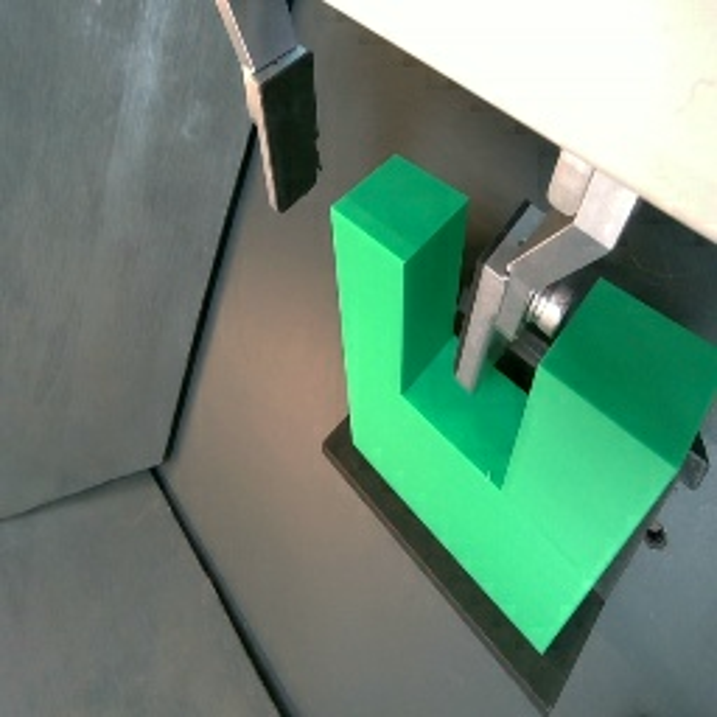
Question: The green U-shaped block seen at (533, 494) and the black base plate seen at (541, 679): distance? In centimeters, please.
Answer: Approximately 6.4 centimeters.

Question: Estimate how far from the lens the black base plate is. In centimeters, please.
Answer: Approximately 15.5 centimeters.

